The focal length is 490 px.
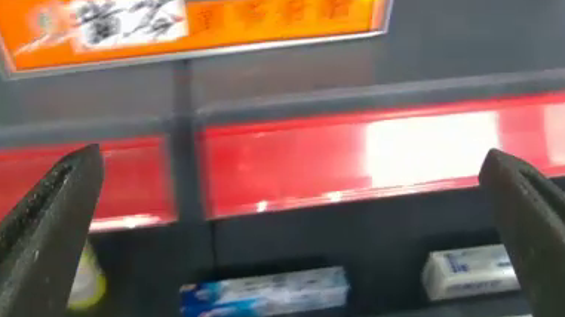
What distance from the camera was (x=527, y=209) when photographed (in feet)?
0.357

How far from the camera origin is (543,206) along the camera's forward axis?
105 mm

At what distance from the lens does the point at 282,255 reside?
67.2cm

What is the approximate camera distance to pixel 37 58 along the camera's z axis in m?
0.228

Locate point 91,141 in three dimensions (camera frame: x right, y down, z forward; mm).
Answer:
(-82, -7, 204)

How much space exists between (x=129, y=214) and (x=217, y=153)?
0.050m

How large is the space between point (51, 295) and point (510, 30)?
0.260m

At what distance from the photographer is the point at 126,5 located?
0.223 metres

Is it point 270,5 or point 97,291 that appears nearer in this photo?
point 270,5

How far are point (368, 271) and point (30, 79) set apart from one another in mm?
528

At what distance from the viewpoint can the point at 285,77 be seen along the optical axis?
0.233m

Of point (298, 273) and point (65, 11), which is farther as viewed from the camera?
point (298, 273)

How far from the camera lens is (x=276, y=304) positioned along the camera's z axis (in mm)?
593

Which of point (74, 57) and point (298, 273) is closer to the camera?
point (74, 57)

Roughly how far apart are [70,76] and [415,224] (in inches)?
23.16

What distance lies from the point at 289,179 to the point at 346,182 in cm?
2.7

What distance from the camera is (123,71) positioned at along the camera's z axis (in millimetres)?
236

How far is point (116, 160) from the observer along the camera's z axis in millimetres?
208

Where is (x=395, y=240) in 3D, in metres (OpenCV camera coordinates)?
(0.161, 0.119, 0.697)

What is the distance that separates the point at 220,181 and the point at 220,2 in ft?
0.281

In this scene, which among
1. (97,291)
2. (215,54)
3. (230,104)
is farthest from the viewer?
(97,291)

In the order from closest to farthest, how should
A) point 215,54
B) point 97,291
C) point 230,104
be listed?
point 230,104
point 215,54
point 97,291

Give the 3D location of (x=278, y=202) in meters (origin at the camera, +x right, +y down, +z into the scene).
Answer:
(-0.002, 0.021, 0.228)
